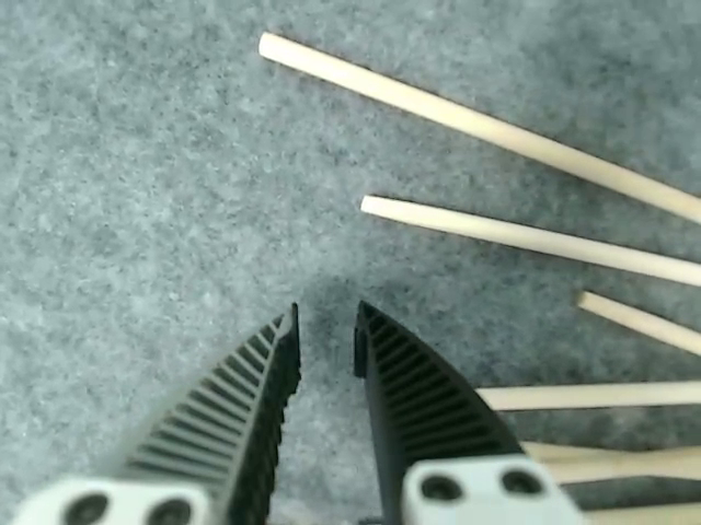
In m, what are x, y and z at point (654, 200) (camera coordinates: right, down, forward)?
(0.074, -0.013, 0.117)

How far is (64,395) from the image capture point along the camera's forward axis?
0.417ft

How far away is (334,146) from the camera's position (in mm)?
118

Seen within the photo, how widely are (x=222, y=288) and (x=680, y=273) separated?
0.361 ft

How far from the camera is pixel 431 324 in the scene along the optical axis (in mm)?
124

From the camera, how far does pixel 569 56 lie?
0.374 feet

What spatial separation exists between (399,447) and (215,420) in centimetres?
3.2

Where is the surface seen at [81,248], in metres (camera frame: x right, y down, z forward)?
(-0.063, -0.002, 0.122)

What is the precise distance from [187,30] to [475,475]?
10.9 centimetres

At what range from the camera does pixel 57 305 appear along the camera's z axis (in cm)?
12.4

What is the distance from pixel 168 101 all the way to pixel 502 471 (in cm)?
10.3

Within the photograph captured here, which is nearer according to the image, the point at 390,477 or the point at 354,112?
the point at 390,477

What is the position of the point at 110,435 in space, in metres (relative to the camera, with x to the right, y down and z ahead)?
(-0.059, 0.046, 0.129)

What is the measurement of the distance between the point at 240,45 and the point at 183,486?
92mm

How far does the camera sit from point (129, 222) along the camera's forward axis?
121 mm

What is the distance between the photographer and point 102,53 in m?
0.116

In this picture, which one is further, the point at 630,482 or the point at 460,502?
the point at 630,482

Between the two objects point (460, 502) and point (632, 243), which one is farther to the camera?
point (632, 243)

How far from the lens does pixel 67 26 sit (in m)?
0.115

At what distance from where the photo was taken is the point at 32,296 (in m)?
0.124

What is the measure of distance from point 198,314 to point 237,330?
0.41 inches
